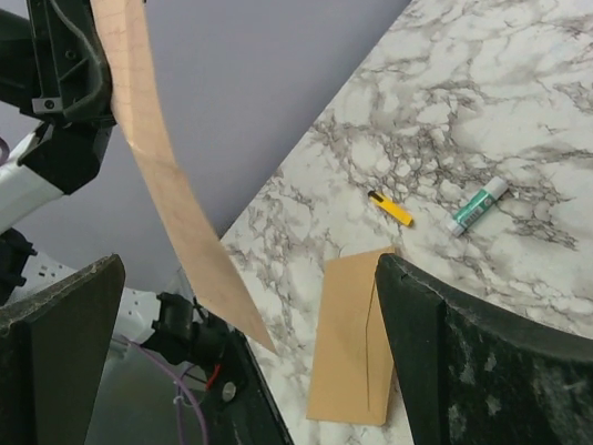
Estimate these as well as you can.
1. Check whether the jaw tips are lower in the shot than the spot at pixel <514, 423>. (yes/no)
no
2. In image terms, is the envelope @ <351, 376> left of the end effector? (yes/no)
no
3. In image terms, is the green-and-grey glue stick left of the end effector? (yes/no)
no
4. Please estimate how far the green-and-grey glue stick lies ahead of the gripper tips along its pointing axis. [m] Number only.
0.233
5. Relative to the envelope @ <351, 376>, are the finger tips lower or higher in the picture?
higher
